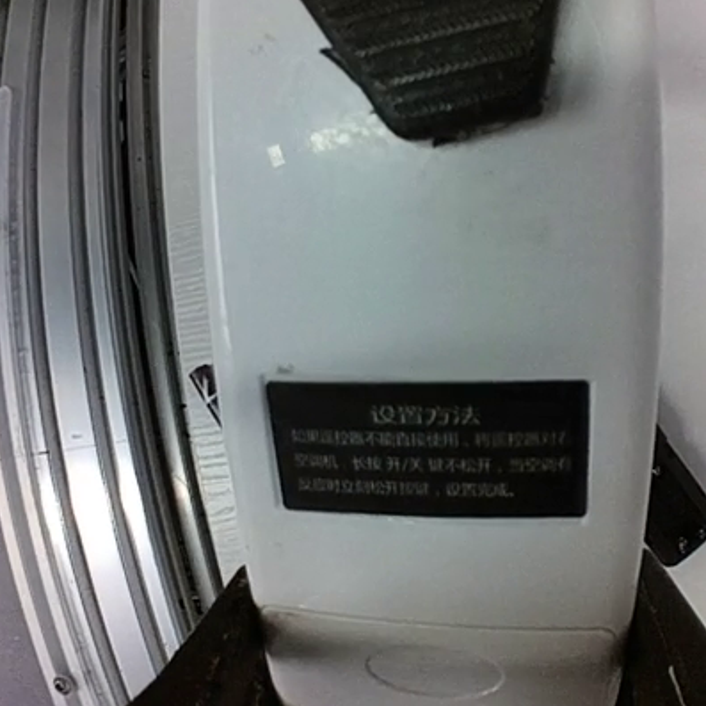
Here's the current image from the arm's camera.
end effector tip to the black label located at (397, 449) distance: 44 mm
